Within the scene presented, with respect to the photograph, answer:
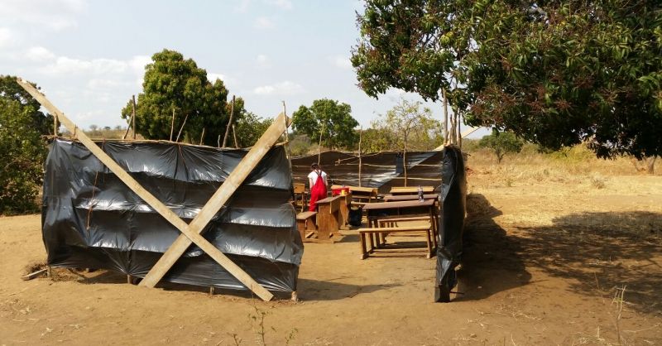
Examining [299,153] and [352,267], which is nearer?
[352,267]

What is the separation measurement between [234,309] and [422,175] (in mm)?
10787

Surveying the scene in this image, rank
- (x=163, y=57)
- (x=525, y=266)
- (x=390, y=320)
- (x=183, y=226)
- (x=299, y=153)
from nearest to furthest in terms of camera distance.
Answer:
(x=390, y=320), (x=183, y=226), (x=525, y=266), (x=163, y=57), (x=299, y=153)

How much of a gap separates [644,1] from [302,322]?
4967mm

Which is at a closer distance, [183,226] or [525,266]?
[183,226]

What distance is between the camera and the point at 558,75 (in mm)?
5637

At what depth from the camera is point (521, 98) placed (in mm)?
6207

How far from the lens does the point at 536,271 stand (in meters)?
8.02

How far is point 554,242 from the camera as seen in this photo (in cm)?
1035

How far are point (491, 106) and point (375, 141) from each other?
69.5 feet

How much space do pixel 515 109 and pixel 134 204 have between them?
4961 mm

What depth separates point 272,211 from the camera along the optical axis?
663 cm

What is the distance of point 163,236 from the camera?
7.06 metres

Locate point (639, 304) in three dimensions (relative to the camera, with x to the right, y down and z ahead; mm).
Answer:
(3643, 1550, 6391)

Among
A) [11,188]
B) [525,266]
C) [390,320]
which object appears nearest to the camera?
[390,320]

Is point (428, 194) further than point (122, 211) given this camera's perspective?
Yes

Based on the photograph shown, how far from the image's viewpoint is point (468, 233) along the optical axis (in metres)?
11.9

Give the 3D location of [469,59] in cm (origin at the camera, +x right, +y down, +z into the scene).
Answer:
(169, -138, 658)

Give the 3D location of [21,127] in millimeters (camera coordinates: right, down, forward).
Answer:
(-8874, -1315, 15484)

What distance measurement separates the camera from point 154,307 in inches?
252

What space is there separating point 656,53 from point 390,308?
12.6ft

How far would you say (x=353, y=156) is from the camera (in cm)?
1706

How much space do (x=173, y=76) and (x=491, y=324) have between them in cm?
2472
